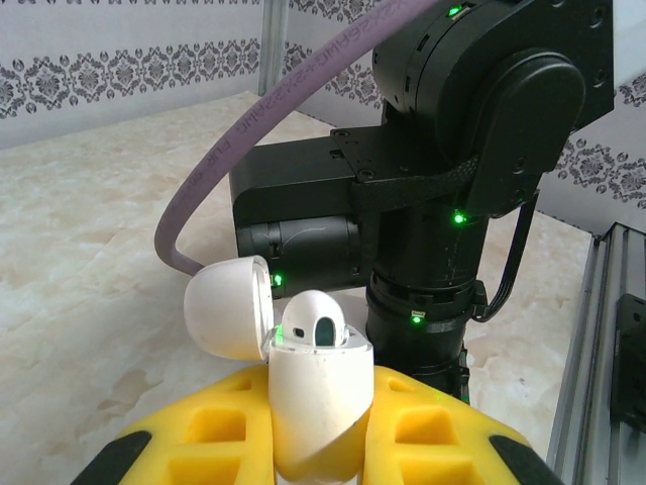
Q1. What's the camera depth reading for the point at [610, 446]? Measure in centimeters. No need to be exact. Answer in a sentence.
A1. I'd say 32 centimeters.

Q2. What's the camera depth reading for the point at [112, 212]? Measure in centimeters. No need to be exact. Answer in a sentence.
A2. I'd say 46 centimeters.

Q3. What's the camera depth reading for the point at [88, 153]? Measure in centimeters. No need to be exact. Answer in a sentence.
A3. I'd say 56 centimeters.

Q4. What's the camera depth reading for the open white charging case located at [318, 404]? Measure in centimeters. No need to be exact. Answer in a sentence.
A4. I'd say 7 centimeters.

Q5. What's the camera depth reading for the point at [24, 353]? Measure in centimeters. No need to be exact. Answer in a sentence.
A5. I'd say 30 centimeters.

